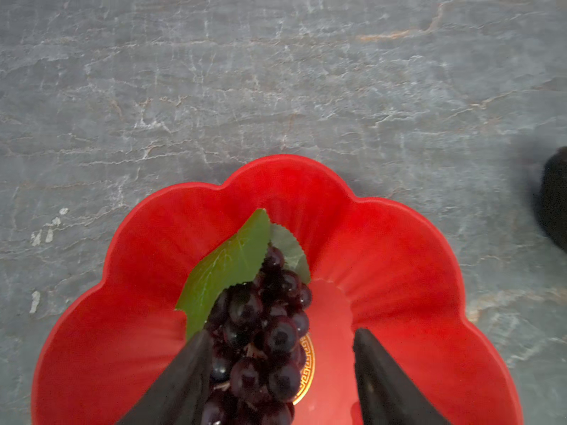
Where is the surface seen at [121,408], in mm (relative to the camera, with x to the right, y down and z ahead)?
(-101, 114, 146)

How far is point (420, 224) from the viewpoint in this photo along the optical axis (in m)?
0.151

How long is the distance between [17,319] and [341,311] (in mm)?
249

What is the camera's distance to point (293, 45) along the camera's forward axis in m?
0.245

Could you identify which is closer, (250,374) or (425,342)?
(250,374)

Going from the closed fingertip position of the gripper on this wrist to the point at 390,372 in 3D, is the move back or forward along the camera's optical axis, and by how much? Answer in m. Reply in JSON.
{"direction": "back", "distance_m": 0.023}

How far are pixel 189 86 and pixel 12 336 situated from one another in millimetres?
240

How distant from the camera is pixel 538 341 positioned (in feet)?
0.612

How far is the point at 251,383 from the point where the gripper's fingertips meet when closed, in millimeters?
42

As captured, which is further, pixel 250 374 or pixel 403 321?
pixel 403 321

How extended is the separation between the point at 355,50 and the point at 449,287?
0.727 ft

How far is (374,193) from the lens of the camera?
21.0cm

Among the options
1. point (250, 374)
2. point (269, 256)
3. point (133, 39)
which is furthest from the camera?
point (133, 39)

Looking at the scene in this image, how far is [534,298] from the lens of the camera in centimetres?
19.4

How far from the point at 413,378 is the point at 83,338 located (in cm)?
20.6

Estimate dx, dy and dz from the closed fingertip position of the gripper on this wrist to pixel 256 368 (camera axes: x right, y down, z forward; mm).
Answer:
(-10, 25, 28)

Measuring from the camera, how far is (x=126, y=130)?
0.217 meters

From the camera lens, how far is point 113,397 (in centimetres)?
14.4

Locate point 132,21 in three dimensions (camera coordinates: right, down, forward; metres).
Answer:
(-0.162, -0.190, 0.247)

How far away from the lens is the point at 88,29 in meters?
0.243

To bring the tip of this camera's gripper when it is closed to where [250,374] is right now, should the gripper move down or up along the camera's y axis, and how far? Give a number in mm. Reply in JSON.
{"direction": "down", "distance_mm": 27}

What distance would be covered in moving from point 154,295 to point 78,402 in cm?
6.3

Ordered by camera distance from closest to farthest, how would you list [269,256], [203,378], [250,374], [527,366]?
1. [203,378]
2. [250,374]
3. [269,256]
4. [527,366]

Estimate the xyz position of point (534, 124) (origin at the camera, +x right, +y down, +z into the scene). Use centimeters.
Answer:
(23.5, -7.7, 23.1)

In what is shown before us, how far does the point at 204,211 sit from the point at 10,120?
227mm

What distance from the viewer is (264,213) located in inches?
5.68

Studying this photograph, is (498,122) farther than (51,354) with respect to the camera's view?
Yes
